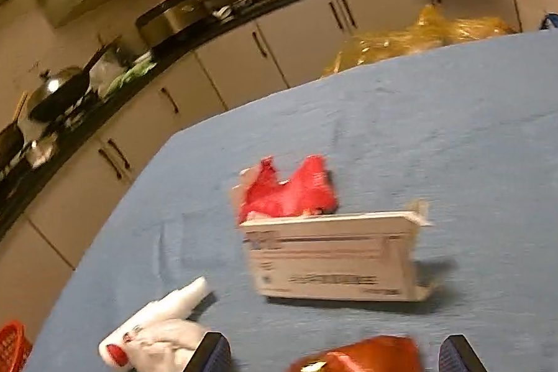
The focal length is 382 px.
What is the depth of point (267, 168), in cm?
32.2
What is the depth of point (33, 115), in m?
1.09
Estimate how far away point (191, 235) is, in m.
0.35
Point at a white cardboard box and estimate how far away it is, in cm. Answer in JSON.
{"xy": [334, 265], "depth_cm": 20.7}
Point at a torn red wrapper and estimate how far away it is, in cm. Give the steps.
Pixel: (288, 190)
Edge pixels: (238, 192), (332, 181)
Size in the image = sqrt((332 - 238)^2 + (192 - 181)^2) = 95 px
Physical size ≈ 7.4 cm
Distance = focal length * physical size / size in the image = 382 * 7.4 / 95 = 29.8 cm
